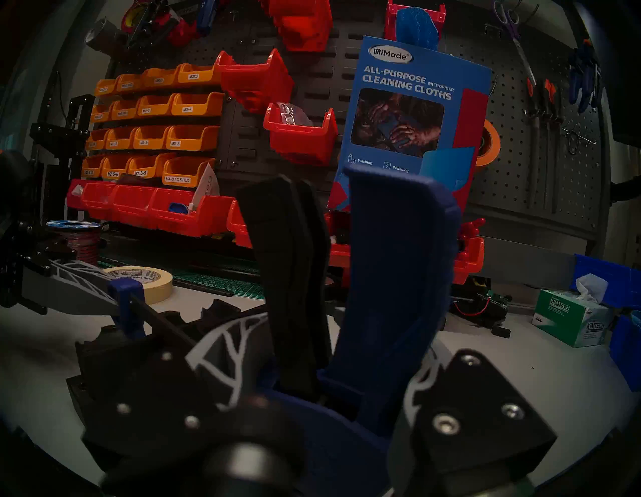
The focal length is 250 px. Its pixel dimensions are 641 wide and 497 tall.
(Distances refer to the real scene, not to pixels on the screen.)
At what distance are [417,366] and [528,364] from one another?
0.344m

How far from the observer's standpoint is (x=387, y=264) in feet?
0.246

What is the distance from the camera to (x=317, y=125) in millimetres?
517

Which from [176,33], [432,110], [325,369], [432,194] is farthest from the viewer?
[176,33]

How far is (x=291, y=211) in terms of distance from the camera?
76 millimetres

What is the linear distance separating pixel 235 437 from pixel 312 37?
60.2 centimetres

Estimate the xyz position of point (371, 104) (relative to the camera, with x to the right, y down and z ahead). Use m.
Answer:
(0.071, -0.182, 0.297)

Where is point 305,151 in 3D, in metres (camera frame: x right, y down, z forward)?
(-0.018, -0.154, 0.392)

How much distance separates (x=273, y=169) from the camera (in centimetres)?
54.5

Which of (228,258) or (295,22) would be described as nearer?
(295,22)

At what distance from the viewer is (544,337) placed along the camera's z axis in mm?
365

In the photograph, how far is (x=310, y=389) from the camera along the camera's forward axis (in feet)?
0.301

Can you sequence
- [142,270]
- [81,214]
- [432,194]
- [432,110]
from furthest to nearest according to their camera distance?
[81,214], [142,270], [432,110], [432,194]

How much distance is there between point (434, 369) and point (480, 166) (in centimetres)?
48.0

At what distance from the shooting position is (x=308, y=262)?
7.9cm

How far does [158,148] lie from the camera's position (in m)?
0.494

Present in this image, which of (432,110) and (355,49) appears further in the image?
(355,49)

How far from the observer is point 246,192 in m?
0.077

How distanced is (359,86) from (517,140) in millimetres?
411

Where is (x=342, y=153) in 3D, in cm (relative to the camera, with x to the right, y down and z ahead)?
(3.5, -12.3, 31.5)

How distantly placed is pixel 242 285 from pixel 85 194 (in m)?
0.385

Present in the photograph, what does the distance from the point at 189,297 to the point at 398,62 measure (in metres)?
0.438

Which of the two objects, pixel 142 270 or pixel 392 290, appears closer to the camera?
pixel 392 290
